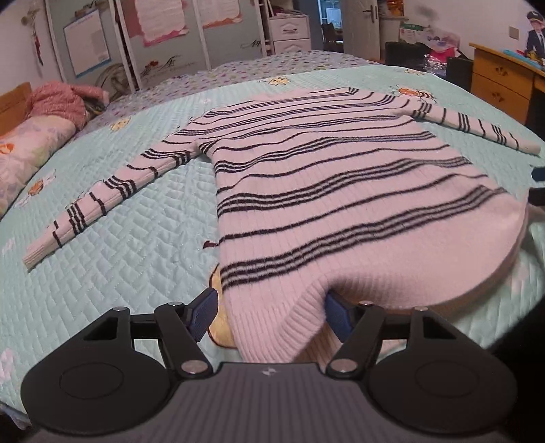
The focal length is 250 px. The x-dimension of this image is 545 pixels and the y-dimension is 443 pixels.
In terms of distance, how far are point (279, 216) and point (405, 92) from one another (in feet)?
1.99

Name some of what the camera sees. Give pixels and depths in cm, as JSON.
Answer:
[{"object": "quilt", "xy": [143, 245], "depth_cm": 25.9}, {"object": "fuzzy ribbed-knit sweater", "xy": [341, 204], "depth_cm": 24.0}]

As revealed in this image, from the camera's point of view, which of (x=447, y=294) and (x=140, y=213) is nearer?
(x=447, y=294)

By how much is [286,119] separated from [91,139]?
2.420 ft

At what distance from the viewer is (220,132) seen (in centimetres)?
42.8

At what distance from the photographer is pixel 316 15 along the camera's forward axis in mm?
3230

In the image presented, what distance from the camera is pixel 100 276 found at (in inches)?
9.25

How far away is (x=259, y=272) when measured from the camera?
0.20 m

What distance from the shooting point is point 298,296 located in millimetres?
179

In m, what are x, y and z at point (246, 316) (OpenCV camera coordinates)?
(-0.016, 0.061, 0.173)

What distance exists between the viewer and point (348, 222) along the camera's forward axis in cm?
22.1

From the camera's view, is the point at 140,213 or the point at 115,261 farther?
the point at 140,213

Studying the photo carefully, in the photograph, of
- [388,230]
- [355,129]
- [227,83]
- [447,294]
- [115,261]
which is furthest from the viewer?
[227,83]

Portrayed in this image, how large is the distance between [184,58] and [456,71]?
2173 millimetres

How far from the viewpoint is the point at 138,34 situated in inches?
61.01

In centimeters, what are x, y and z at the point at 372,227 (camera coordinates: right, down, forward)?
(9.3, -0.3, 21.2)

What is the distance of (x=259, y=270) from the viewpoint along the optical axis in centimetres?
20.1

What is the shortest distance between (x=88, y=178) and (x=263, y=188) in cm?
43.2
